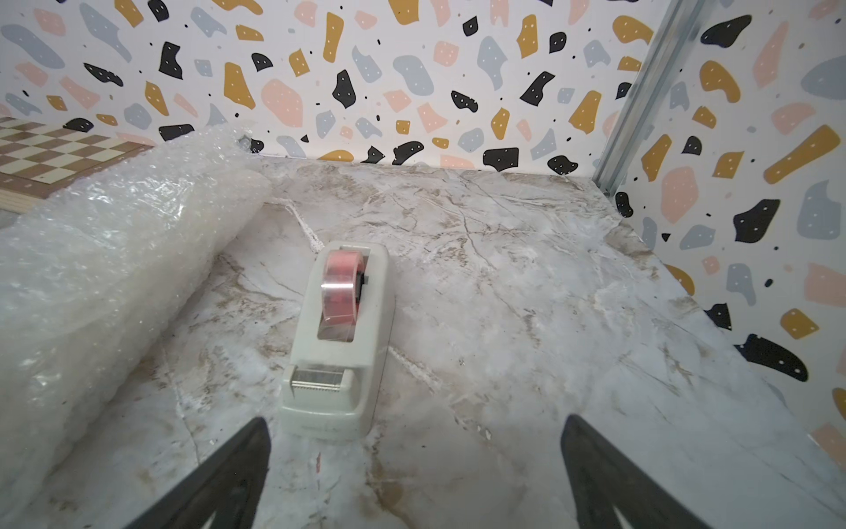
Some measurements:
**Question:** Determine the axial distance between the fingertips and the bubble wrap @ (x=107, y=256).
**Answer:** The bubble wrap @ (x=107, y=256): 3.5in.

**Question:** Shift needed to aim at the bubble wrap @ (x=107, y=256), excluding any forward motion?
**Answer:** The move is 7.0in left and 0.6in up.

